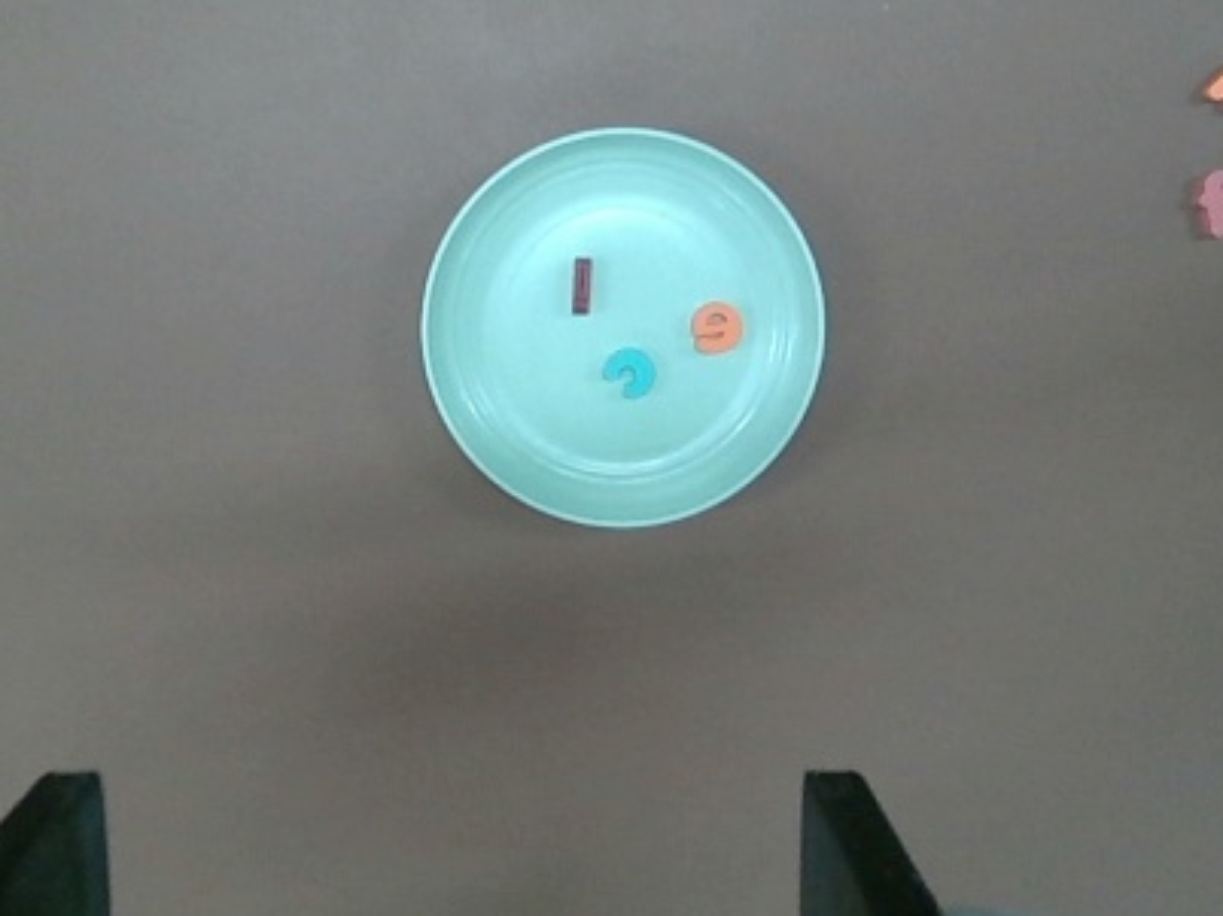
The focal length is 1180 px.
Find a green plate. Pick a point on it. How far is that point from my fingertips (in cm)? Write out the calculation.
Where the fingertips would meet: pixel (458, 797), depth ≈ 16.4 cm
Green plate: pixel (524, 418), depth ≈ 60.2 cm
Forward = object depth − fingertip depth = 60.2 − 16.4 = 43.8 cm
Right of the fingertips ≈ 0.6 cm
Down from the fingertips ≈ -2.8 cm
Total distance = √(forward² + right² + down²) = √(43.8² + 0.6² + (-2.8)²) = 43.9 cm
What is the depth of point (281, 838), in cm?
63.7
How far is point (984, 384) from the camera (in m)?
0.609
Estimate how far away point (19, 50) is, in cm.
58.6
